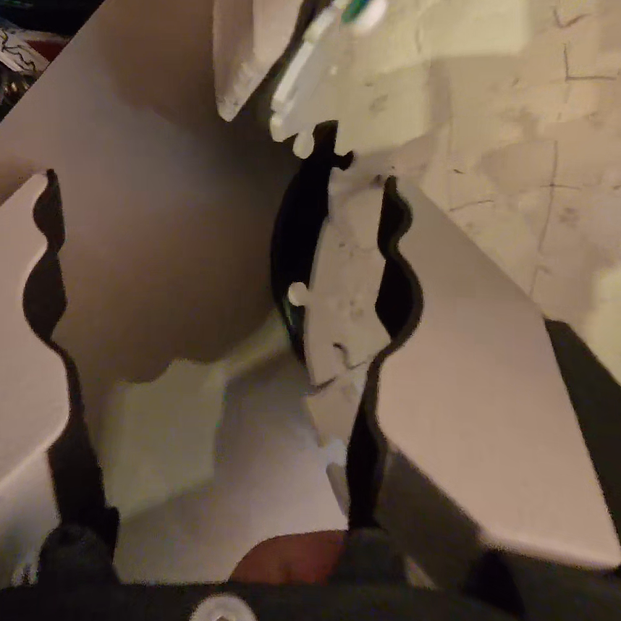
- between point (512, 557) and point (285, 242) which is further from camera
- point (285, 242)
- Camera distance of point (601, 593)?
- 6.6cm
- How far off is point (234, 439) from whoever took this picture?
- 16.5cm
